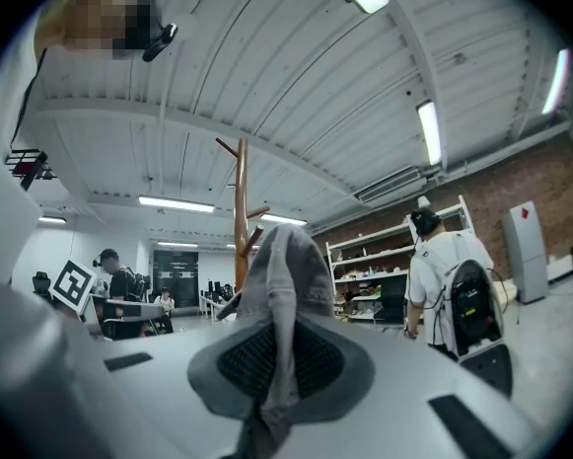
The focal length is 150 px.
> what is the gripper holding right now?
it's holding a piece of grey fabric that looks like a cap.
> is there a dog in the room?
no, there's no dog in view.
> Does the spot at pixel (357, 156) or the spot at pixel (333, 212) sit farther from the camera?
It would be the spot at pixel (333, 212).
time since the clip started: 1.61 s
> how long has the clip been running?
1.61 seconds
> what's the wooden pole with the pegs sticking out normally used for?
it's normally used for hanging up coats, hats and bags.
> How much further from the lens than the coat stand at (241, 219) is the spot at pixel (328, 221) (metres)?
By about 3.93 meters.
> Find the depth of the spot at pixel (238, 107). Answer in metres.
The camera is 1.23 meters from the spot at pixel (238, 107).
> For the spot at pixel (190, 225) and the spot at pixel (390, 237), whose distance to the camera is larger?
The farther one is the spot at pixel (190, 225).
